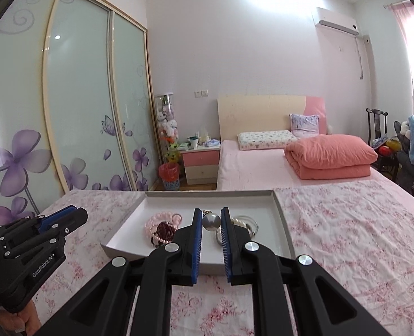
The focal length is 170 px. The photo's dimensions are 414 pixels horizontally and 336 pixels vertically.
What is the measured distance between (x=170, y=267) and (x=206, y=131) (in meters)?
2.260

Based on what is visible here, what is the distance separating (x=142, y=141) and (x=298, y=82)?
212.7cm

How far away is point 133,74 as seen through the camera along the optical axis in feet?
5.521

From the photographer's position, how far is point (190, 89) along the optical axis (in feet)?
6.914

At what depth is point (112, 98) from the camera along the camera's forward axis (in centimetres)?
137.6

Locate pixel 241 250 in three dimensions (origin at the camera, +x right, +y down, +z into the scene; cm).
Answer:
(1.6, 4.0, 7.6)

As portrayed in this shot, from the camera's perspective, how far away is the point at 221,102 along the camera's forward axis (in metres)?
2.071

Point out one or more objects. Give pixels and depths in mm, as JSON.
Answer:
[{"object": "pink flowered cloth", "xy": [353, 240], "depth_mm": 214}, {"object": "tray", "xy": [281, 220], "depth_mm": 294}]

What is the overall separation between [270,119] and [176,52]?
60.17 inches

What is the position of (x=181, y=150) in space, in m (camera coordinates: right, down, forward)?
(-0.306, -0.209, 2.084)

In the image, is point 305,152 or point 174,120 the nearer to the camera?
point 305,152

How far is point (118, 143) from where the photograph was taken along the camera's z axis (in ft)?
4.999

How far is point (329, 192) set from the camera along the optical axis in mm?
380

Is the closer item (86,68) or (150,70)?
(86,68)

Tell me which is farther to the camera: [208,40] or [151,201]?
[208,40]

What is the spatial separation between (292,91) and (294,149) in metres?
1.220

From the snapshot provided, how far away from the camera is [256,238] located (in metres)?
0.285

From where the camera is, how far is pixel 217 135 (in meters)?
2.275
